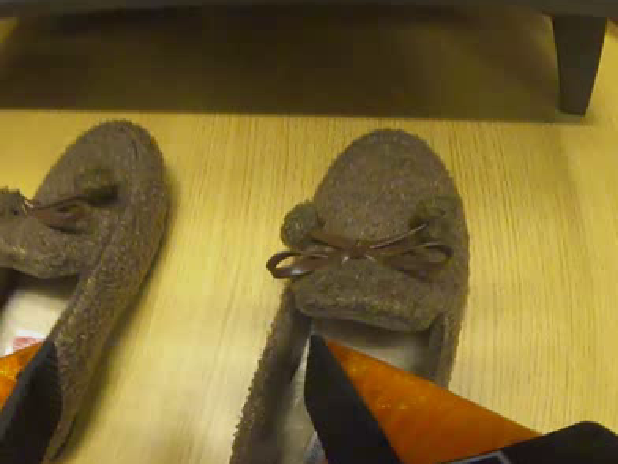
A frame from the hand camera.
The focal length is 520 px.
<question>Give the depth of the yellow wooden floor at (587, 240) relative to the camera.</question>
<answer>Roughly 26.8 cm from the viewpoint.</answer>
<question>Give the depth of the spot at (152, 235) relative to the camera.</question>
<answer>Roughly 24.1 cm from the viewpoint.</answer>
<question>Give the depth of the spot at (448, 346) relative to the camera.</question>
<answer>Roughly 18.8 cm from the viewpoint.</answer>
<question>Give the depth of the spot at (166, 194) relative to the camera.</question>
<answer>Roughly 25.5 cm from the viewpoint.</answer>
<question>Give the depth of the spot at (223, 144) relative to the camera.</question>
<answer>Roughly 29.8 cm from the viewpoint.</answer>
<question>Give the depth of the spot at (11, 434) relative to the camera.</question>
<answer>Roughly 9.3 cm from the viewpoint.</answer>
<question>In this picture, how far from the camera is the spot at (492, 423)?</question>
<answer>About 10.8 cm.</answer>
<question>Measure the spot at (24, 363) to the yellow wooden floor at (587, 240), straight line.</question>
<answer>Somewhere around 28.5 cm.</answer>
